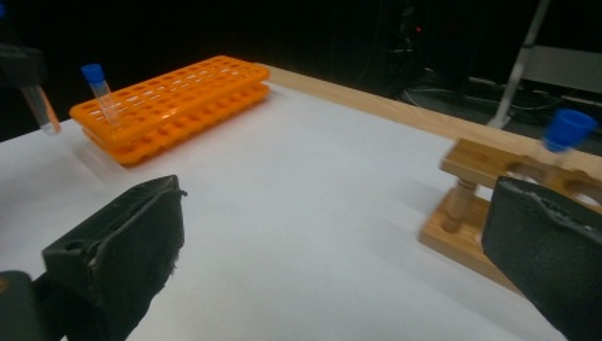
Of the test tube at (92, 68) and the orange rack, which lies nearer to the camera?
test tube

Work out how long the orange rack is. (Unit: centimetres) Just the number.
23.8

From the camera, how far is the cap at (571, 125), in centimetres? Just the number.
15.8

